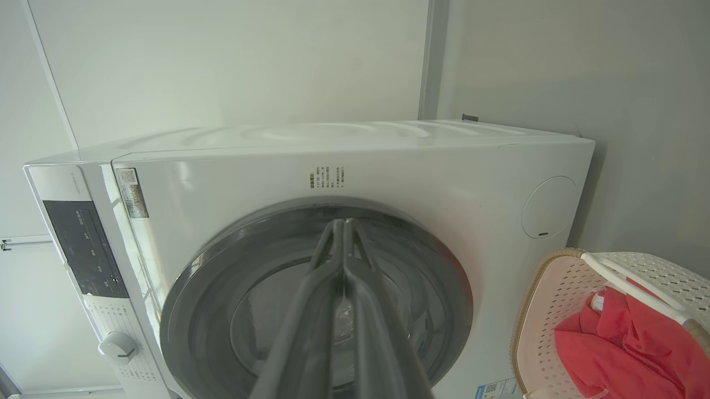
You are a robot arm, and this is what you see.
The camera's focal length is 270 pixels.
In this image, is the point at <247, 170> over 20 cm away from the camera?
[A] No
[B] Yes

[B] Yes

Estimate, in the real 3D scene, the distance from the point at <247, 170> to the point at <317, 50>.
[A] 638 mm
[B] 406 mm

[A] 638 mm

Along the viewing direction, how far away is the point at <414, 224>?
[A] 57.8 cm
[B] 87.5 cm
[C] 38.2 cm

[C] 38.2 cm

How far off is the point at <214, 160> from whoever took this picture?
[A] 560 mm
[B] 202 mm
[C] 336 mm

[C] 336 mm

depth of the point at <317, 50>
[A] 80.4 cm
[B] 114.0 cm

[A] 80.4 cm

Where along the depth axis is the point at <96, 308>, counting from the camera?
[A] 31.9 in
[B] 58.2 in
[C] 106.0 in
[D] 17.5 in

[D] 17.5 in

